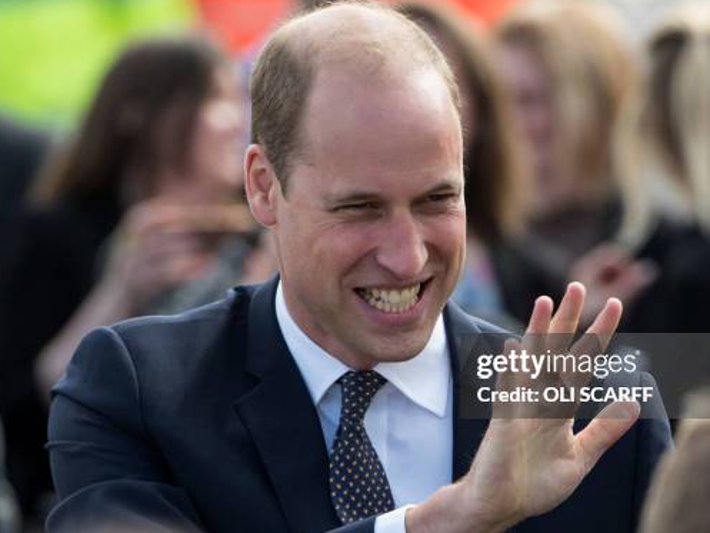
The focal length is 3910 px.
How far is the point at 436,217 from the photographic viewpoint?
6281mm

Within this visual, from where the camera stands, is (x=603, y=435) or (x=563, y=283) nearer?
(x=603, y=435)

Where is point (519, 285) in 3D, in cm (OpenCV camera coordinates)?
(50, 6, 1185)

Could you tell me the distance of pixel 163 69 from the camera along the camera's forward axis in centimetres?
1206

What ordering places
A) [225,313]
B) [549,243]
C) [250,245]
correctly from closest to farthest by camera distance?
[225,313] → [250,245] → [549,243]

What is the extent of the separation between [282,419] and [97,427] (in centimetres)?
30

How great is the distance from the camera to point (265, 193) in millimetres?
6716

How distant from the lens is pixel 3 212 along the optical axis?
13533mm

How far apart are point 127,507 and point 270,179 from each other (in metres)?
0.79

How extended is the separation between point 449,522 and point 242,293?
4.57 ft

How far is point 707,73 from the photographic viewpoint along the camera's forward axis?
1189cm

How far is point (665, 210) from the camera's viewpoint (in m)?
11.8

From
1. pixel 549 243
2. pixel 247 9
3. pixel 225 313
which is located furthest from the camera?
pixel 247 9

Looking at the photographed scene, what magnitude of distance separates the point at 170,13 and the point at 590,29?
2.53 m

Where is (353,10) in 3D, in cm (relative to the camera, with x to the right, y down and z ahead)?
(0, -42, 647)

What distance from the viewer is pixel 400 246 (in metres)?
6.25

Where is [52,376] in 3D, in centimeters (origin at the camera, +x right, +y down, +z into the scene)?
(-85, 31, 1101)

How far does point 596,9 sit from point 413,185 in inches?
315

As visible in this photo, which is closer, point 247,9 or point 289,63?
point 289,63

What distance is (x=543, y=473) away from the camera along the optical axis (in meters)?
5.62

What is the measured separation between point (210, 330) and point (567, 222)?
6.86 m

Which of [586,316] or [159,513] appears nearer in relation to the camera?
[159,513]

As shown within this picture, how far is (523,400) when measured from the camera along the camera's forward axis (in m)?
5.65
